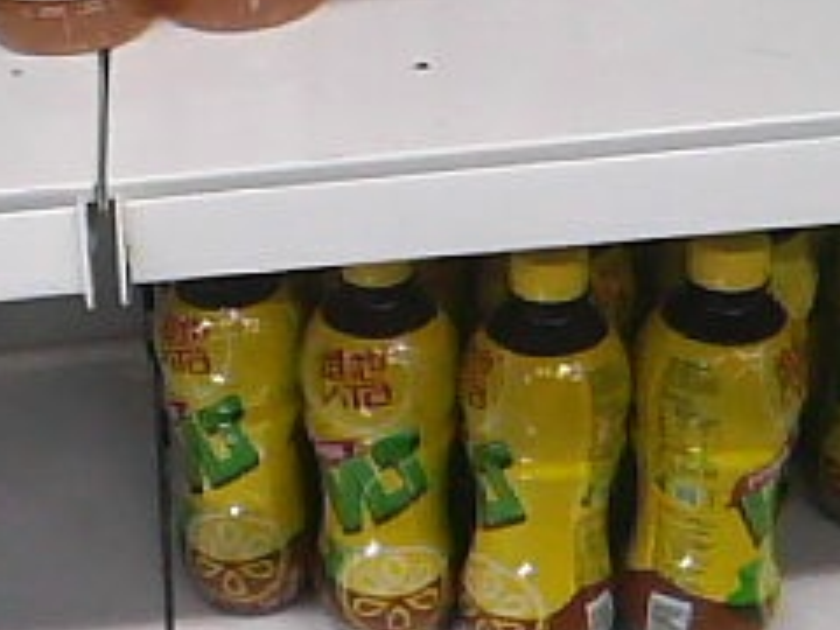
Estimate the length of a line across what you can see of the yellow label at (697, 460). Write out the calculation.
Real size ~ 5.5 cm
Edges: (638, 454), (781, 470)
Size in the image = sqrt((781 - 638)**2 + (470 - 454)**2) = 144 px
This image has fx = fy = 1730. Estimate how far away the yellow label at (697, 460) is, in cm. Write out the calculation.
Depth = focal length * real size / size in the image = 1730 * 5.5 / 144 = 66.1 cm
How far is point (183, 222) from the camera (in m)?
0.555
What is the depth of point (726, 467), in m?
0.691
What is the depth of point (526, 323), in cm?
67.9
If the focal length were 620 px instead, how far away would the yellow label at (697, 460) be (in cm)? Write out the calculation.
Depth = focal length * real size / size in the image = 620 * 5.5 / 144 = 23.7 cm
